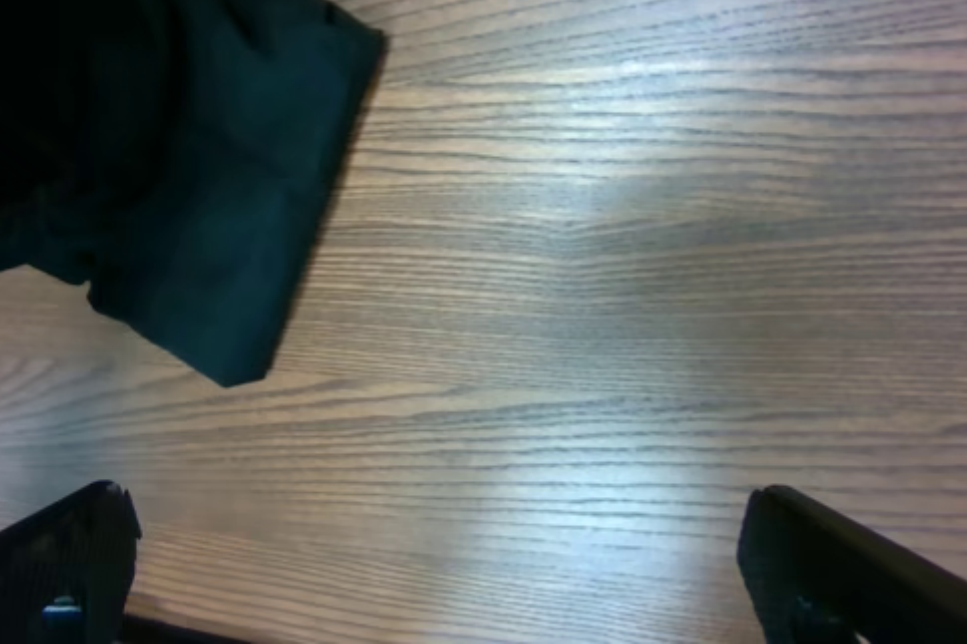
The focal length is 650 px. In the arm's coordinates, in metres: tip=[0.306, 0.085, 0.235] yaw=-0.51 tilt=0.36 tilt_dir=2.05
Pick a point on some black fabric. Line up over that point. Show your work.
Black fabric: at (177, 73)
Where the gripper would land: (591, 243)
Offset right in the picture ≈ -0.228 m
Offset up in the picture ≈ 0.084 m
Picture right, in the arm's axes = (cos(yaw), sin(yaw)) = (cos(-0.51), sin(-0.51)) = (0.873, -0.488)
Picture up, in the arm's axes = (-sin(yaw), cos(yaw)) = (0.488, 0.873)
Move = offset right × picture right + offset up × picture up = -0.228 × (0.873, -0.488) + 0.084 × (0.488, 0.873) = (-0.158, 0.185) m
Goal = tip + move = (0.306, 0.085) + (-0.158, 0.185) = (0.148, 0.270) m
Length of the move = √((-0.158)² + 0.185²) = 0.243 m
Lined up to begin with (within 0.02 m)? 0.243 ≥ 0.02, so no
